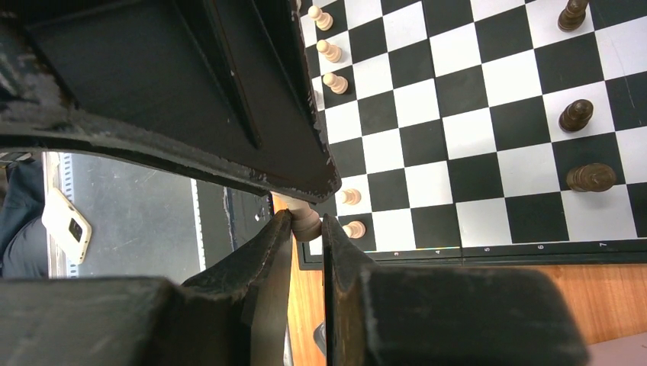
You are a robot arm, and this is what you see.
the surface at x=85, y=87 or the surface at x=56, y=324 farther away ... The surface at x=85, y=87
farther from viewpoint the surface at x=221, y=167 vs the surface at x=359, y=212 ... The surface at x=359, y=212
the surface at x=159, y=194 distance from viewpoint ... 48.8 centimeters
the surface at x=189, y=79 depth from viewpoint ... 8.1 centimeters
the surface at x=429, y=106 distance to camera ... 27.7 centimeters
